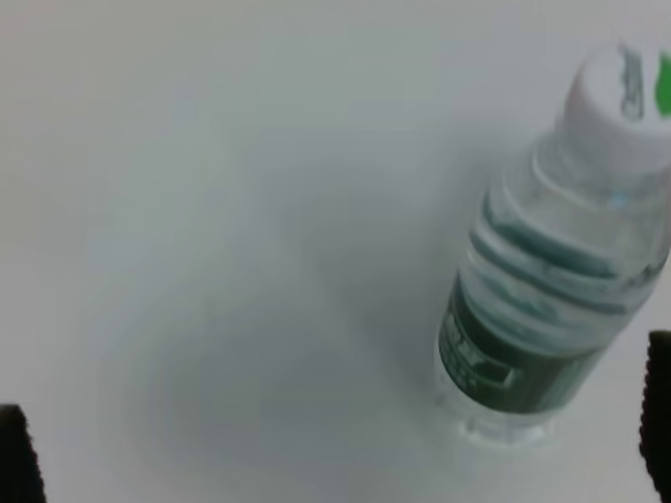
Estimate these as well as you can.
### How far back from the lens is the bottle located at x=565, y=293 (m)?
Approx. 0.240 m

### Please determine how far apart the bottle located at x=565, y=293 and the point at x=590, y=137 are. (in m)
Approx. 0.058 m

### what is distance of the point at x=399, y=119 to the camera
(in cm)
Approx. 42.4 cm

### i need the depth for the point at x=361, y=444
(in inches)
Approx. 12.9 in

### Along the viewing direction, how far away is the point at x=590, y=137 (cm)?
Approx. 19.8 cm

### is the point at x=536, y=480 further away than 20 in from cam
No

